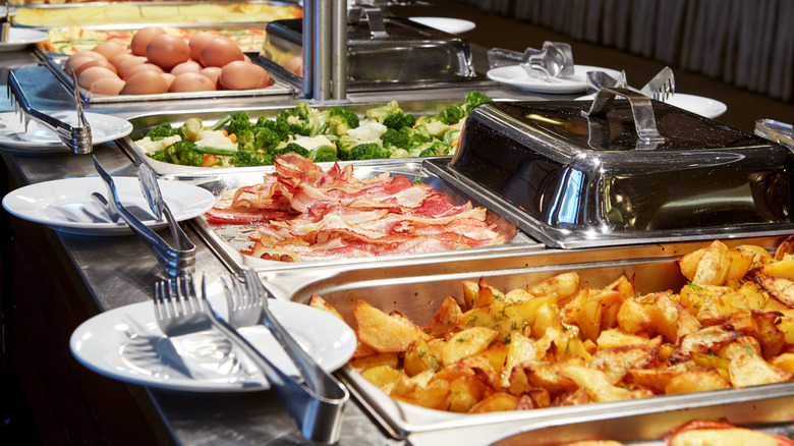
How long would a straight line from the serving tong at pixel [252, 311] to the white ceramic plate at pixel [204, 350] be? 1.8 inches
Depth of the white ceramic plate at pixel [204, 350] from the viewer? 37.3 inches
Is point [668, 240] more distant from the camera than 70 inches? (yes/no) no
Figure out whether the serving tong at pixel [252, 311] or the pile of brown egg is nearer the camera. the serving tong
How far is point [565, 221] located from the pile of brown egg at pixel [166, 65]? 35.9 inches
